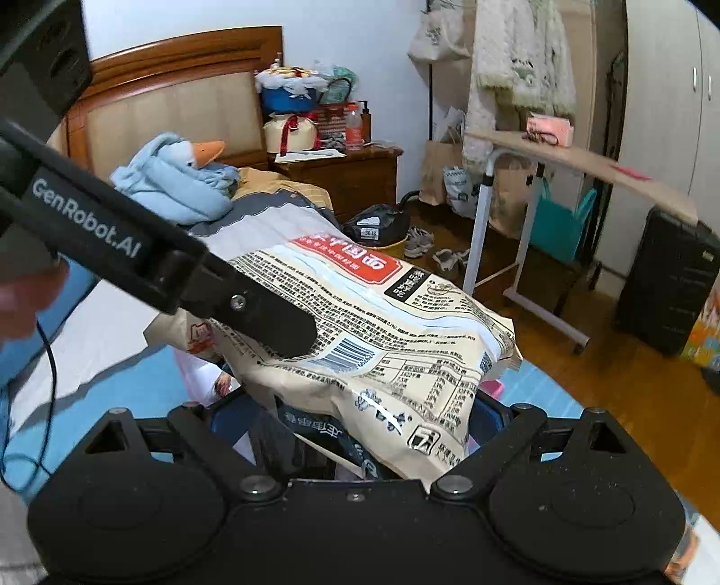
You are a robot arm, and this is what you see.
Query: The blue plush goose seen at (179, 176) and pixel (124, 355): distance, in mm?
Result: 525 mm
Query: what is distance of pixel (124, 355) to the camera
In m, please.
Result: 0.431 m
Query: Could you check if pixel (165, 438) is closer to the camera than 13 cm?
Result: Yes
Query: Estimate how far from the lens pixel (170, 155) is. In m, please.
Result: 0.734 m
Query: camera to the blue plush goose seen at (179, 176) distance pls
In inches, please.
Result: 28.9 in
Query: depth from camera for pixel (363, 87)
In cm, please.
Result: 129.2 cm
